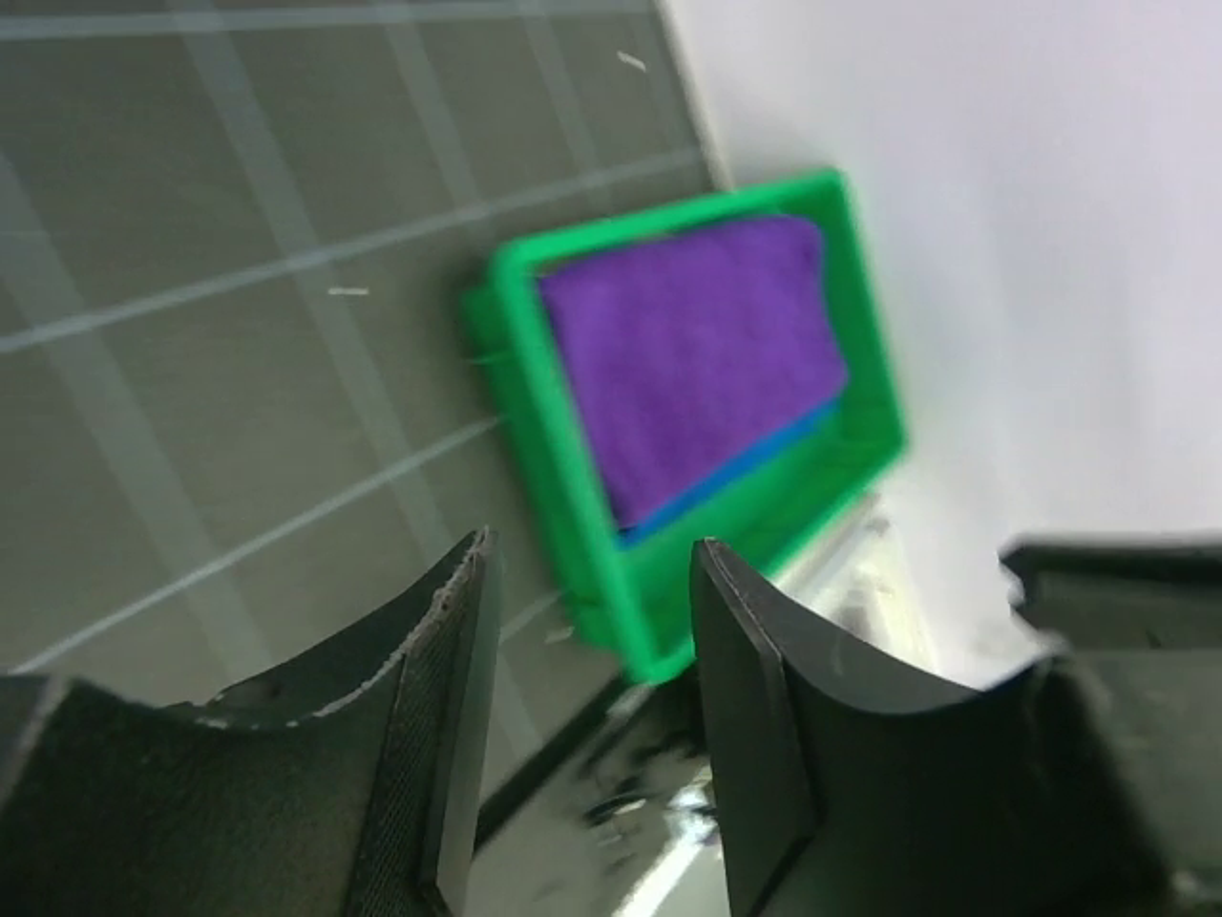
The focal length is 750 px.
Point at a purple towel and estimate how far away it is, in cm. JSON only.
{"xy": [694, 335], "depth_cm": 46.4}
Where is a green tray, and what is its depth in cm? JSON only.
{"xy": [631, 610], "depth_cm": 39.8}
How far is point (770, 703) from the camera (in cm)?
8.0
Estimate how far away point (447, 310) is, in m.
0.404
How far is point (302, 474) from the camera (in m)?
0.344
